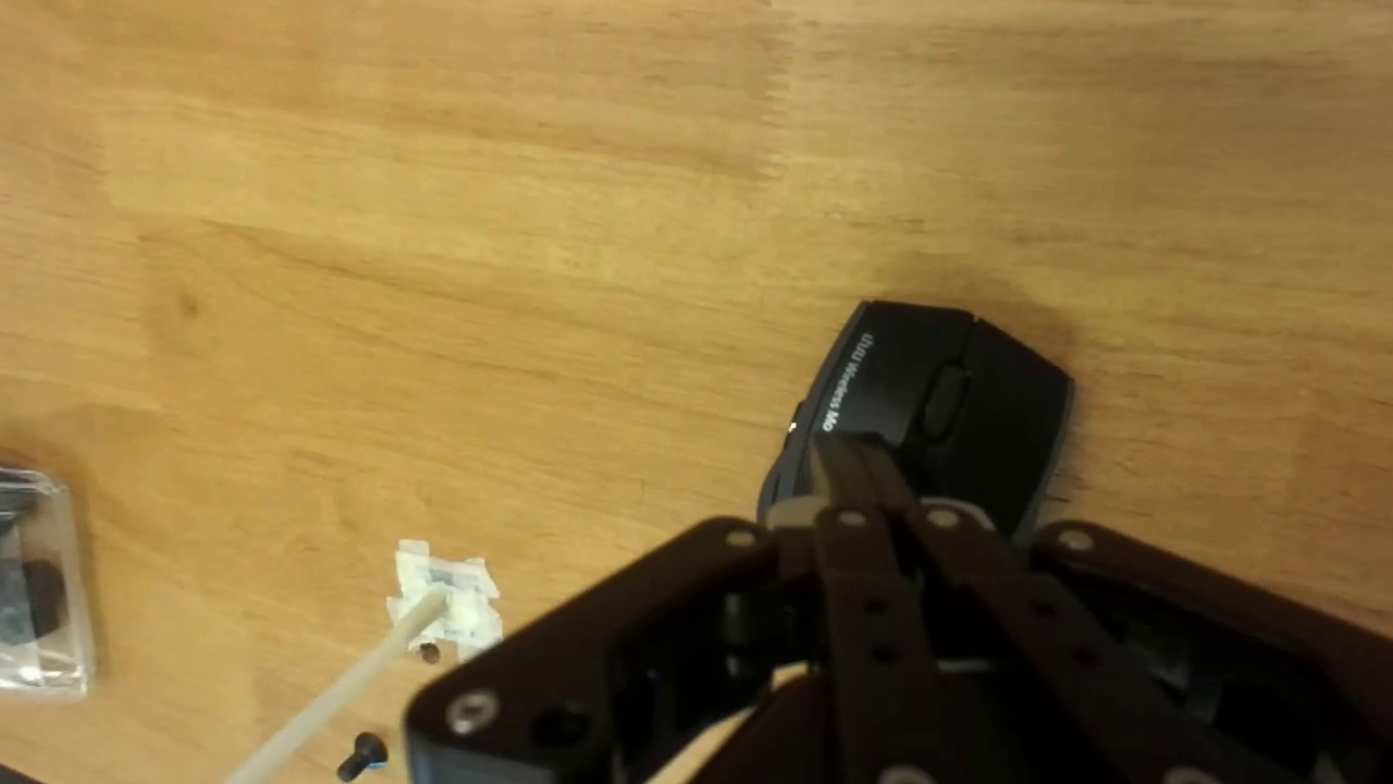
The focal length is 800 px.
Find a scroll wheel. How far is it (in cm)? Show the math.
Position in the image: (950, 382)
Opposite edges: (930, 441), (957, 366)
Apparent size = √((957 - 930)² + (441 - 366)²) = 80 px
True size ≈ 1.8 cm
Depth = focal length × true size / apparent size = 800 × 1.8 / 80 = 18.0 cm
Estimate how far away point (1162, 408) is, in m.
0.191
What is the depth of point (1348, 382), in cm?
17.7
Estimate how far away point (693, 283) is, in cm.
22.2
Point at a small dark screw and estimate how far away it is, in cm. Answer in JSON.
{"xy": [370, 749], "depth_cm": 8.0}
